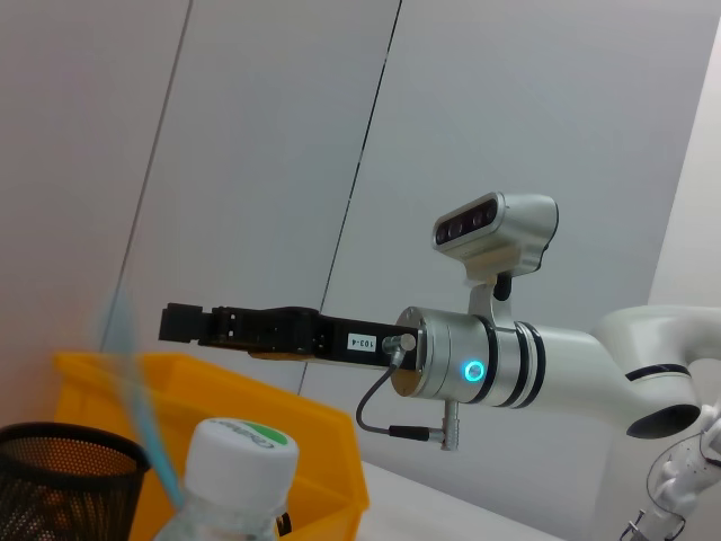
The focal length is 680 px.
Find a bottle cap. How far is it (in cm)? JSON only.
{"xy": [241, 462], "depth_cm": 19.1}
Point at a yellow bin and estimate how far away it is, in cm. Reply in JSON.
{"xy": [192, 391], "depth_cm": 61.5}
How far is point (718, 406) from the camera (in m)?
2.031
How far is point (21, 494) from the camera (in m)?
0.328
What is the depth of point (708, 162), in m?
2.175
